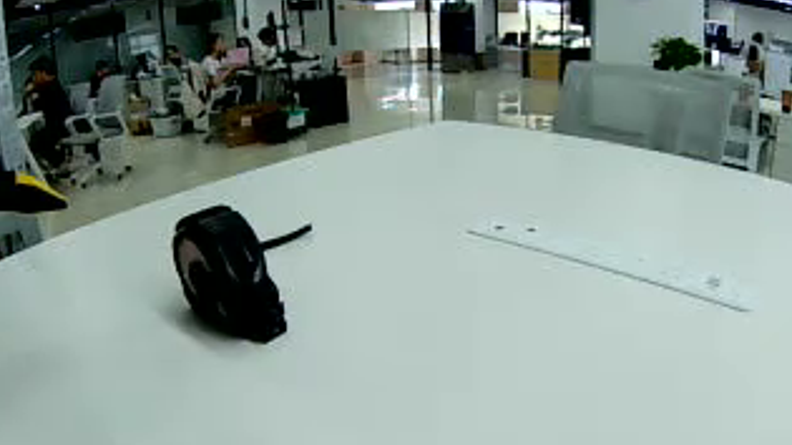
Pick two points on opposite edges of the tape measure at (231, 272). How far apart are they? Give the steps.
Actual span ≈ 8.3 cm
Edges: (218, 327), (244, 220)
Span in pixels = √((244 − 218)² + (327 − 220)²) = 110 px
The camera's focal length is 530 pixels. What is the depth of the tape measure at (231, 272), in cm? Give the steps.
Depth = focal length × actual span ÷ span in pixels = 530 × 8.3 ÷ 110 = 40.0 cm
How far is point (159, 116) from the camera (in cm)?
507.2
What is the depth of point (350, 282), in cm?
46.0
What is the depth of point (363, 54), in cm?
535.5
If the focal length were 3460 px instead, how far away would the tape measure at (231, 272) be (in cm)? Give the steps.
Depth = focal length × actual span ÷ span in pixels = 3460 × 8.3 ÷ 110 = 261.1 cm
